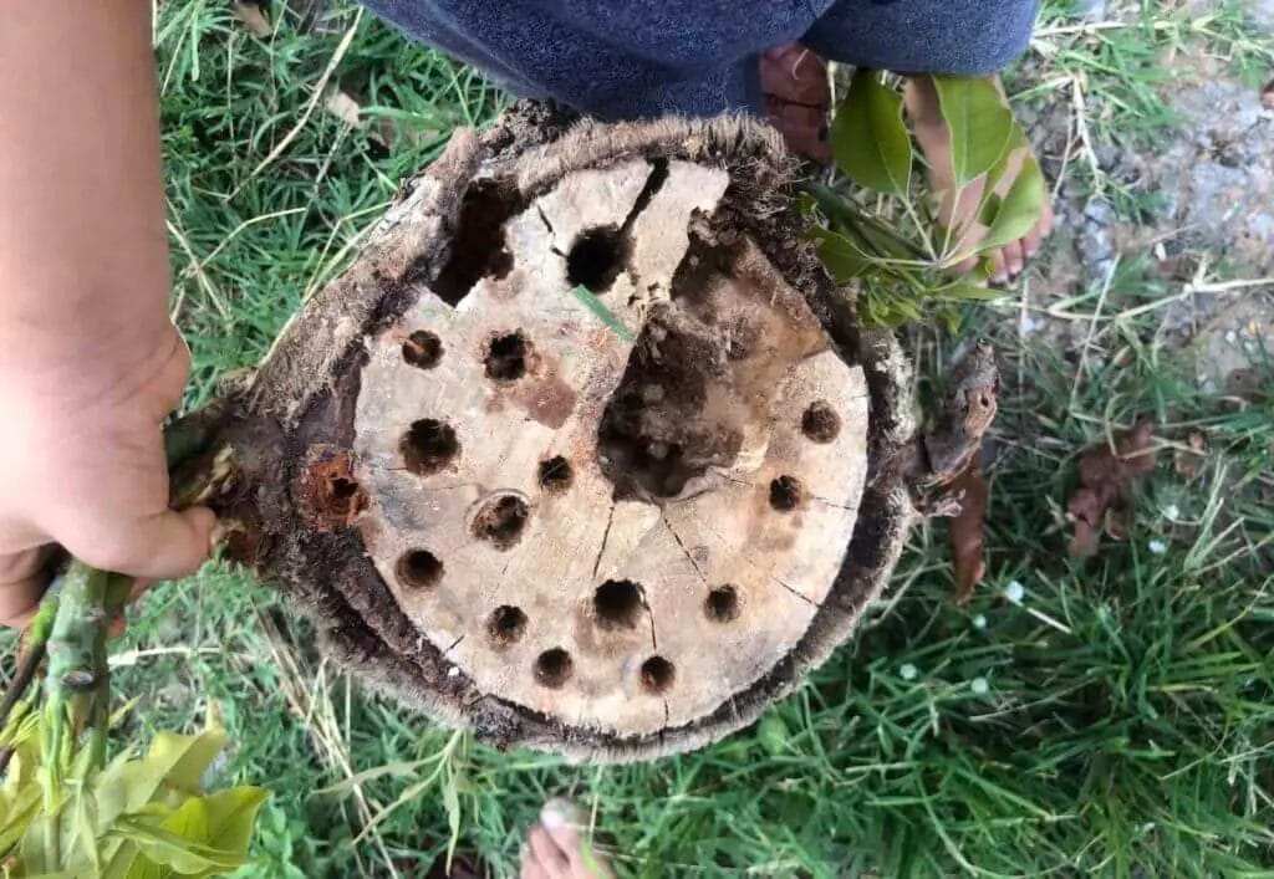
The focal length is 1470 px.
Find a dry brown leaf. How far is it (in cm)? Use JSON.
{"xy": [968, 529], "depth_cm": 76.9}
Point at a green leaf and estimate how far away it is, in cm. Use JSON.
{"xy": [156, 775], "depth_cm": 46.9}
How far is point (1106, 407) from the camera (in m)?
0.782
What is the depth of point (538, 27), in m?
0.537
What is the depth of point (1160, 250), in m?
0.791
